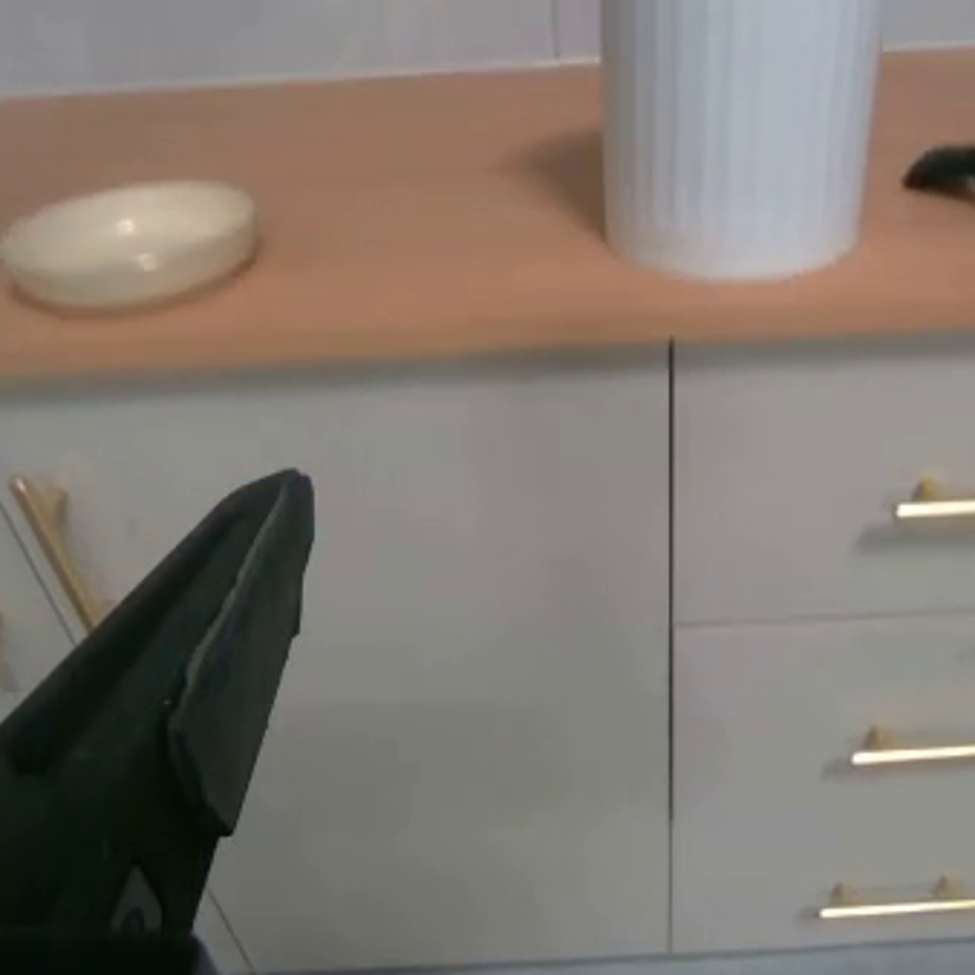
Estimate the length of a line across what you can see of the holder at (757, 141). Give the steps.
Actual span ~ 12.8 cm
Edges: (604, 141), (869, 141)
Span in the image = 869 - 604 = 265 px
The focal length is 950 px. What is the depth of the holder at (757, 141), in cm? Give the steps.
Distance = focal length * actual span / span in the image = 950 * 12.8 / 265 = 45.9 cm
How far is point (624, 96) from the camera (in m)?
0.447
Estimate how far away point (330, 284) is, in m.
0.485
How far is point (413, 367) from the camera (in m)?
0.468
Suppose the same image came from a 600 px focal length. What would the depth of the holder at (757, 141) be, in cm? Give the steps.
Distance = focal length * actual span / span in the image = 600 * 12.8 / 265 = 29.0 cm
